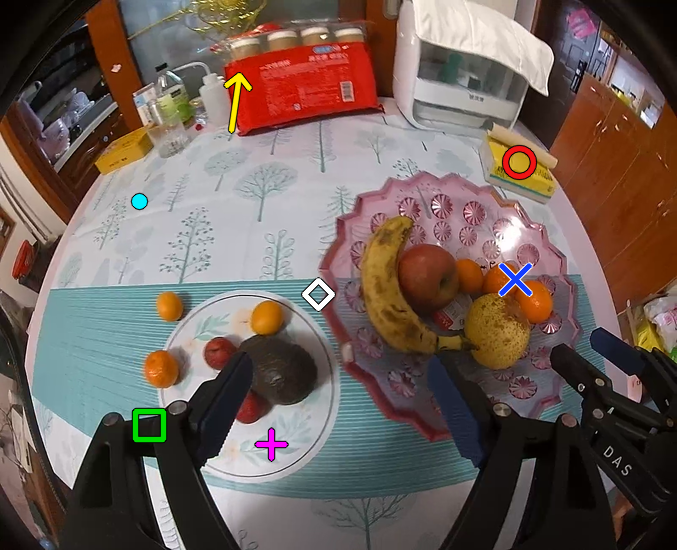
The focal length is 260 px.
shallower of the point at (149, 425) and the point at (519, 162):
The point at (149, 425).
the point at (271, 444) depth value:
20.7 centimetres.
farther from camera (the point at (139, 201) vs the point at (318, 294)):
The point at (139, 201).
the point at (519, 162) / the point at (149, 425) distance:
50.5 centimetres.
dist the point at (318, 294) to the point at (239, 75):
41.1 centimetres.
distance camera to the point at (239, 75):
32.2 centimetres.
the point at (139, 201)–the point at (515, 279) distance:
58.8 centimetres.
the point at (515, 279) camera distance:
22.4 centimetres.
